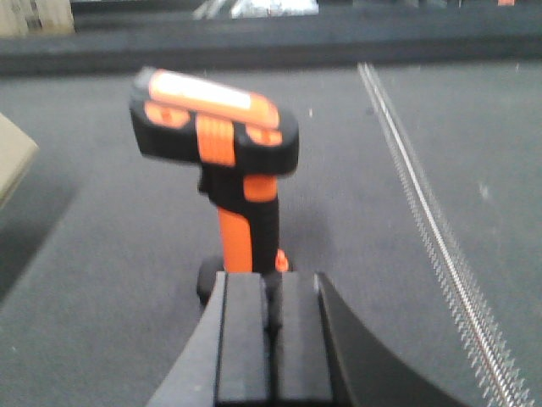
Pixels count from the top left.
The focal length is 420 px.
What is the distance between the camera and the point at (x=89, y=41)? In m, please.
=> Its depth is about 0.814 m.
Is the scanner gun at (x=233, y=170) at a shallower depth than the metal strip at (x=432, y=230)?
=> Yep
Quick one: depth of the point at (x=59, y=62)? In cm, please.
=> Around 84.1 cm.
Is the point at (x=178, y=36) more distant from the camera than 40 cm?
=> Yep
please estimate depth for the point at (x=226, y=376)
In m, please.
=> Maybe 0.078 m.
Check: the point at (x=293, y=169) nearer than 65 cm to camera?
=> Yep
